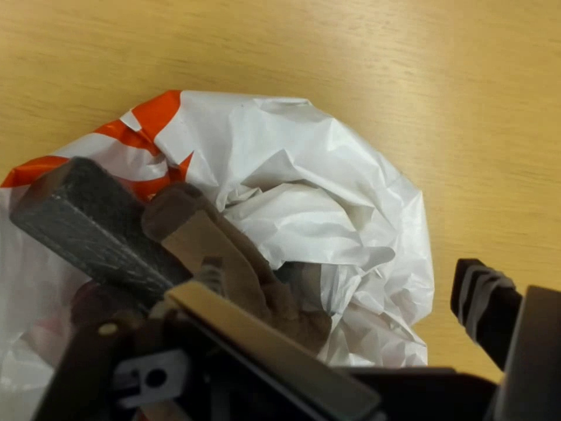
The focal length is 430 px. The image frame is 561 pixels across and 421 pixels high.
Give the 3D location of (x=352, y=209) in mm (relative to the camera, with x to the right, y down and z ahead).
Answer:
(42, -1, 255)

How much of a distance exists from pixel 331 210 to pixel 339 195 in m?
0.014

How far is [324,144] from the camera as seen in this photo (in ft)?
0.774

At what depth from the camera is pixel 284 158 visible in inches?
9.25

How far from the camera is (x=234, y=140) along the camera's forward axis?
0.227m

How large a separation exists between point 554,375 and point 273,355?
54 millimetres

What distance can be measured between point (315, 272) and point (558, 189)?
9.29 inches

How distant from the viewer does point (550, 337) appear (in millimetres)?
100

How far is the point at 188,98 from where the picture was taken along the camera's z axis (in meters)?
0.226

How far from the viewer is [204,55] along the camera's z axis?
0.272 m

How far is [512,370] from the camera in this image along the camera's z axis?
0.085m

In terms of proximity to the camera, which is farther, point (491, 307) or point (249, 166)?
point (249, 166)

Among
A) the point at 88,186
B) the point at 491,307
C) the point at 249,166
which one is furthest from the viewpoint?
the point at 249,166

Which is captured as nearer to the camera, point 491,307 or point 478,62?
point 491,307

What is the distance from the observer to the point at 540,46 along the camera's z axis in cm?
31.6

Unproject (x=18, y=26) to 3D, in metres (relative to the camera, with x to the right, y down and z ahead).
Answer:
(-0.155, -0.109, 0.247)

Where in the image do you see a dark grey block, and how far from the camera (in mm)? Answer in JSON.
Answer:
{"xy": [100, 228], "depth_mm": 181}

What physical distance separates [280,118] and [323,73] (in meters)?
0.082
